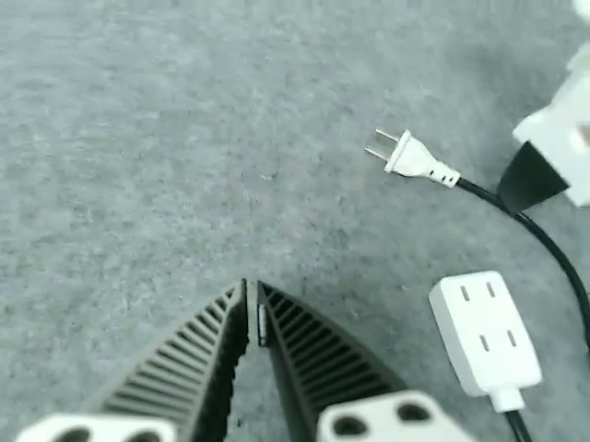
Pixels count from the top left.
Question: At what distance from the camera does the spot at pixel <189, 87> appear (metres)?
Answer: The z-distance from the camera to the spot at pixel <189, 87> is 0.228 m.

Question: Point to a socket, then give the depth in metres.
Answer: <483, 326>, 0.171 m

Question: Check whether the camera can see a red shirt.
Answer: no

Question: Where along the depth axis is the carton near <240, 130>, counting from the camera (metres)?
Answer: I don't see the carton anywhere in the frame.

